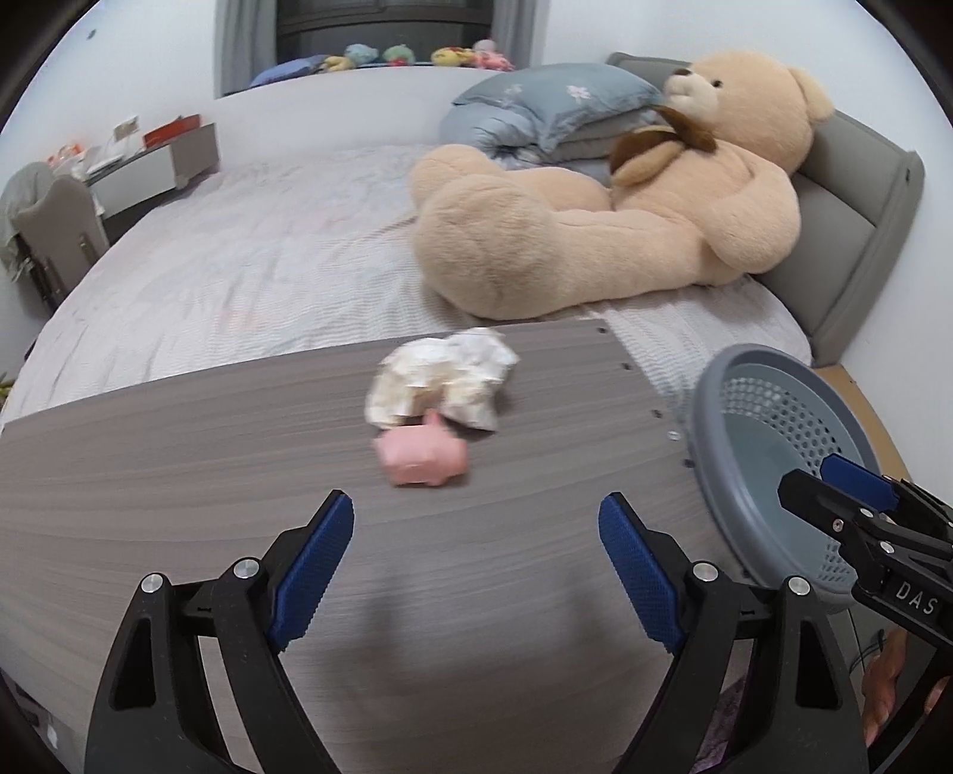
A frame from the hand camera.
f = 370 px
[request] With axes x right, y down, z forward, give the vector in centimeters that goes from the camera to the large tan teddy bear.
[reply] (23.6, -28.2, 49.6)
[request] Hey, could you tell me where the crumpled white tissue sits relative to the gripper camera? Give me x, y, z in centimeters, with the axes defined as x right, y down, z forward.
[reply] (-1.9, -0.8, 20.9)
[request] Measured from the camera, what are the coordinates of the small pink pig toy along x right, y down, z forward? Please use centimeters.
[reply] (-2.9, 2.9, 18.2)
